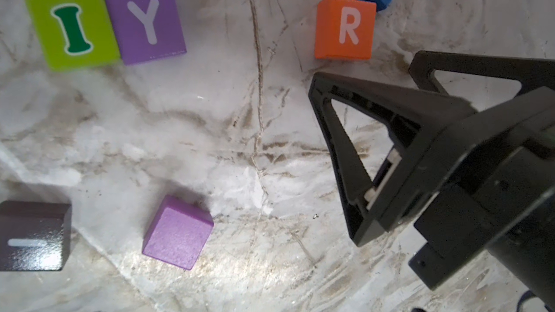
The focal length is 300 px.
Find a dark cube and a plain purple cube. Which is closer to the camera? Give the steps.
Dark cube: pixel (29, 236), depth ≈ 14.1 cm
Plain purple cube: pixel (178, 233), depth ≈ 16.2 cm
Comparison: 14.1 < 16.2
Closer: dark cube
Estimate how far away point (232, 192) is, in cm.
18.2
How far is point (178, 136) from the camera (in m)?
0.165
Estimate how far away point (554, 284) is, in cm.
9.9
